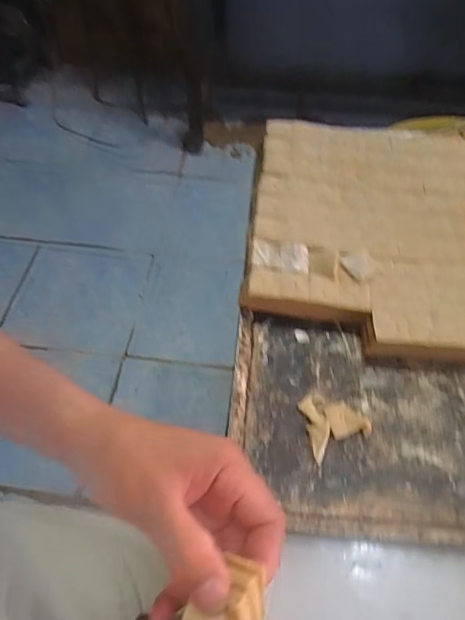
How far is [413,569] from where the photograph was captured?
1.032 feet

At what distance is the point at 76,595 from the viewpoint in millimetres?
395

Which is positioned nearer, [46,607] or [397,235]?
[46,607]

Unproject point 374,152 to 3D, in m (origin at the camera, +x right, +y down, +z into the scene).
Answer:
(0.166, -0.178, 0.543)

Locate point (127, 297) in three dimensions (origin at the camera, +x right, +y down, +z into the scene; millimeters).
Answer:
(-353, -31, 1550)

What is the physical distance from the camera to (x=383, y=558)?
12.45 inches

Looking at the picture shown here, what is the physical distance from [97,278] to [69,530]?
1308mm

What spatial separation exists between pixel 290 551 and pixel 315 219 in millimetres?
319

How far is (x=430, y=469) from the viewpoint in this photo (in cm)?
35.5

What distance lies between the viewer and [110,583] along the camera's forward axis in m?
0.414

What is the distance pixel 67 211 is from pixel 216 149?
2.379ft

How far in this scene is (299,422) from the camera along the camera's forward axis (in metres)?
0.374

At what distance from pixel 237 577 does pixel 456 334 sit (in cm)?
29.6

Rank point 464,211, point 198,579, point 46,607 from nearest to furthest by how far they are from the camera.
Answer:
point 198,579 → point 46,607 → point 464,211

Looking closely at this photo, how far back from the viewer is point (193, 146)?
82.77 inches

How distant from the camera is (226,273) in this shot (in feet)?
4.940

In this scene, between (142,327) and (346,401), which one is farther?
(142,327)

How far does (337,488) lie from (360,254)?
23.0 cm

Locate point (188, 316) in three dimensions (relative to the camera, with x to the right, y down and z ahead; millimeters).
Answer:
(-137, 32, 1452)

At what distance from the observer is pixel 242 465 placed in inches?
9.70

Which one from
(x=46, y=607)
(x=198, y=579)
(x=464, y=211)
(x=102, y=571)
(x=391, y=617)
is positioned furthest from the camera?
(x=464, y=211)

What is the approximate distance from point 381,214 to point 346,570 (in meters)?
0.353

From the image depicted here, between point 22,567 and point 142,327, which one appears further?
point 142,327
